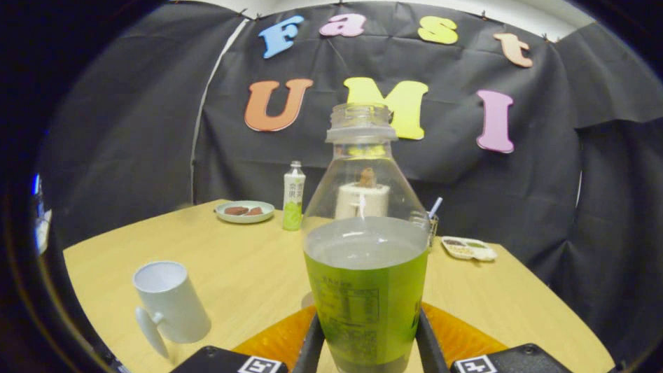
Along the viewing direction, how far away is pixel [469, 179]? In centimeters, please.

71.0

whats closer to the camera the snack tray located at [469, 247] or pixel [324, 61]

snack tray located at [469, 247]

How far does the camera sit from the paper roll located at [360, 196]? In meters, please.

0.095

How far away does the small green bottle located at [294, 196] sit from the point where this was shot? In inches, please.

24.9

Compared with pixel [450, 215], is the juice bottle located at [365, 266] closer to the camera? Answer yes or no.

yes

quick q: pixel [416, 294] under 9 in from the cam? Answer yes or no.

yes

